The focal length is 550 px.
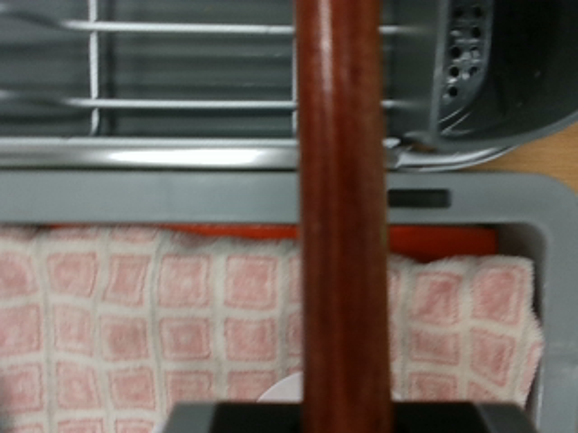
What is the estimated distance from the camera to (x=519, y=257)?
19.3cm

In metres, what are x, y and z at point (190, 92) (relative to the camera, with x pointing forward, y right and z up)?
(0.248, -0.048, 0.055)

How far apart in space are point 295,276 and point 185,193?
49mm

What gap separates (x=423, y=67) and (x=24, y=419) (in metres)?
0.185

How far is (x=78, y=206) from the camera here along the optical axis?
168mm

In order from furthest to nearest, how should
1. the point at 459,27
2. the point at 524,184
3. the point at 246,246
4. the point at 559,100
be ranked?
the point at 459,27
the point at 246,246
the point at 524,184
the point at 559,100

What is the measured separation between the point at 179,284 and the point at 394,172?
0.082 meters

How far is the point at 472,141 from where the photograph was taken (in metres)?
0.137

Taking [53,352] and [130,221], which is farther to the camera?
[53,352]

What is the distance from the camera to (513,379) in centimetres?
17.9

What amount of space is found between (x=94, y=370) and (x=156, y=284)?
0.044 metres

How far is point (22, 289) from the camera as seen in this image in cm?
19.7

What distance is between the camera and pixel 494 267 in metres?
0.182

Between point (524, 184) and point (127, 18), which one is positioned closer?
point (524, 184)

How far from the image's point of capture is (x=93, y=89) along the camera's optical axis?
0.233m

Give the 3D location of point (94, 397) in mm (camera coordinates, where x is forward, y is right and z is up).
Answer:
(208, -76, -68)

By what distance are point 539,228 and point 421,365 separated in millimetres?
65

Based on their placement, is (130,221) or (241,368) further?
(241,368)

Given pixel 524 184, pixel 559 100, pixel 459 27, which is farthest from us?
pixel 459 27

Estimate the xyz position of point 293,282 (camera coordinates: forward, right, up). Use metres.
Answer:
(0.192, -0.002, -0.023)

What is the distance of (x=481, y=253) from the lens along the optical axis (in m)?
0.205

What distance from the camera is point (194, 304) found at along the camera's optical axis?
7.55 inches

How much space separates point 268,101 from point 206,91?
3.2 cm
